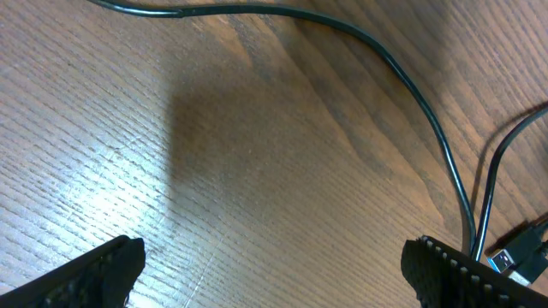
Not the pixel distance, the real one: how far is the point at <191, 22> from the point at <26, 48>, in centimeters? The point at <26, 48> lies at a distance from the point at <191, 22> of about 7.3 cm.
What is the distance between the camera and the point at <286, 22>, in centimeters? The camera sees the point at <286, 22> at a depth of 14.3 cm.
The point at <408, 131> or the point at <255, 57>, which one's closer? Comparing the point at <255, 57> with the point at <408, 131>, the nearer to the camera is the point at <255, 57>.
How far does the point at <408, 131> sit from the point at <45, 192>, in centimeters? Measured point to point, the point at <45, 192> and the point at <408, 131> are 19.9 cm apart.
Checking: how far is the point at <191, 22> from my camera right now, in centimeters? The distance between the lens and the point at <191, 22> is 13.4 cm.
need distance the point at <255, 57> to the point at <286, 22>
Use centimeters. Measured point to point, the point at <255, 57> and the point at <286, 22> are 2.4 cm apart.
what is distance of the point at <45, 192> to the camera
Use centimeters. The estimated depth of the point at <45, 192> from the camera is 13.4 cm.
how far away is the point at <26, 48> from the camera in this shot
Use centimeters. The camera is separated from the point at <26, 48> by 12.2 cm.
